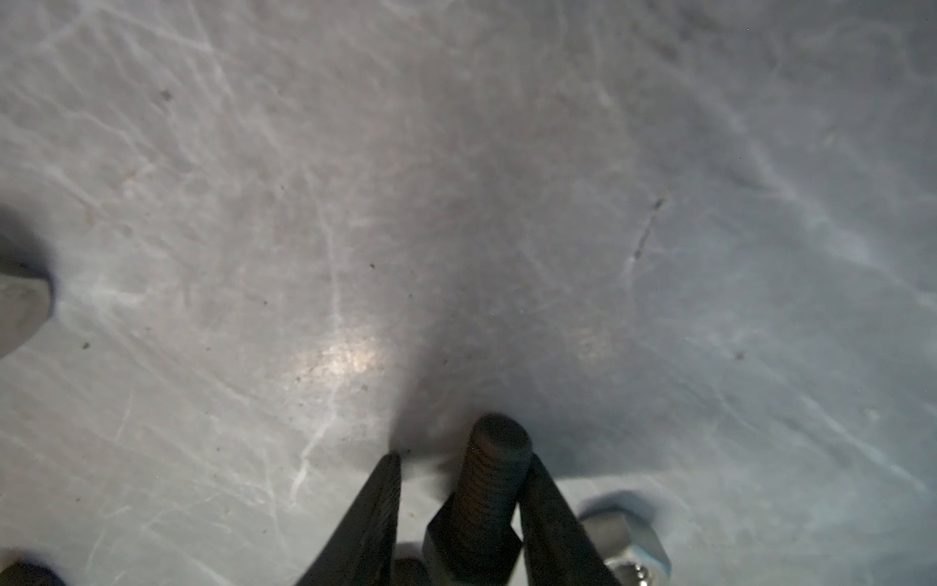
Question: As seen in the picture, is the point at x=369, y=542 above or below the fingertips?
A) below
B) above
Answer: A) below

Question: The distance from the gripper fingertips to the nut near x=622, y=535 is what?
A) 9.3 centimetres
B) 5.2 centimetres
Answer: B) 5.2 centimetres

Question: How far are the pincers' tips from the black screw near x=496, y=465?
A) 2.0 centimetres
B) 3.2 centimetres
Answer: A) 2.0 centimetres

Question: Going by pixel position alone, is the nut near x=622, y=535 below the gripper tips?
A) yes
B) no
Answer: A) yes

